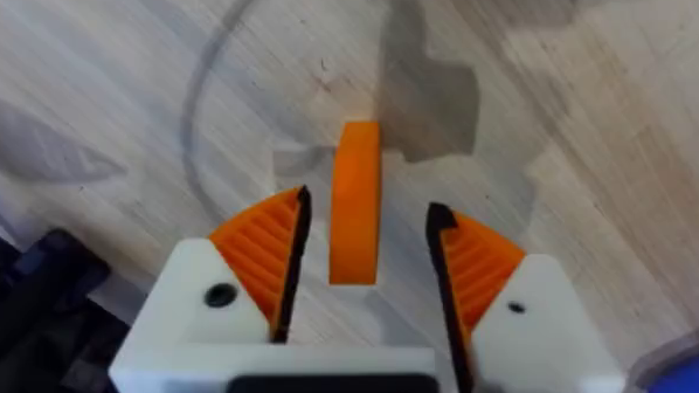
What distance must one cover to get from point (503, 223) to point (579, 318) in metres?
0.11

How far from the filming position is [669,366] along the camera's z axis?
0.983ft

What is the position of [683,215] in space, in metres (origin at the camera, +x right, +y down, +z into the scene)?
(0.194, 0.011, 0.242)

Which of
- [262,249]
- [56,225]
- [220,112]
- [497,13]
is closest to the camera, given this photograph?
[262,249]

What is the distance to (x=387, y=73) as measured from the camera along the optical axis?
0.715ft

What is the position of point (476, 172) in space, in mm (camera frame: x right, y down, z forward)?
(72, -14, 240)

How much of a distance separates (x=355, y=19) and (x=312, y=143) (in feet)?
0.23

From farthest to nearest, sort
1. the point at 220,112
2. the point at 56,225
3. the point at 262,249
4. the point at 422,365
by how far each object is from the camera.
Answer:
the point at 56,225 > the point at 220,112 > the point at 262,249 > the point at 422,365

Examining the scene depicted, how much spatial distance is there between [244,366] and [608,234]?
9.02 inches

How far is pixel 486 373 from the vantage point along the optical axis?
0.407ft

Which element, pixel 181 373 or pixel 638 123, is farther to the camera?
pixel 638 123

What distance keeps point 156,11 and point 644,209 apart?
28.7 centimetres

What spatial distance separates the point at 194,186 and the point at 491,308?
0.19 meters

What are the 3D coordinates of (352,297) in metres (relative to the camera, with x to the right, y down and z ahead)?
(0.002, 0.069, 0.294)

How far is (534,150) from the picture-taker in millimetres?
231

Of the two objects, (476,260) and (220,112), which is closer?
(476,260)

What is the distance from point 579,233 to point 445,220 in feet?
0.39

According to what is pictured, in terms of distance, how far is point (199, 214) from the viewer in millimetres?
272

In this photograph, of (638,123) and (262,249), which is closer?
(262,249)

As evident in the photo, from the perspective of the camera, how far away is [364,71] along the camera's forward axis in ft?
0.72

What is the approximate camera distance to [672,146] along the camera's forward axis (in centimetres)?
22.2

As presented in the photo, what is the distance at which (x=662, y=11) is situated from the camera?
0.628 feet

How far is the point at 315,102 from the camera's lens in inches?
9.02
